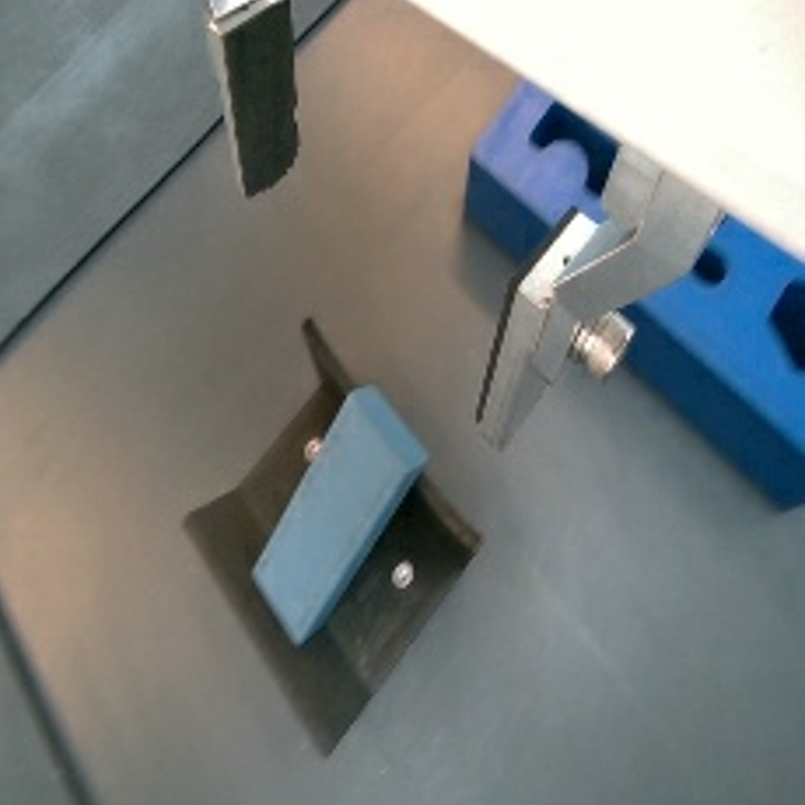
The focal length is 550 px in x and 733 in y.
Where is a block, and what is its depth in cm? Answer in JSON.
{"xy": [369, 463], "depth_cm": 25.3}
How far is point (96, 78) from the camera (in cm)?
37.3
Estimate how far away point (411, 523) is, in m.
0.32
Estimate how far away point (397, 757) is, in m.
0.29
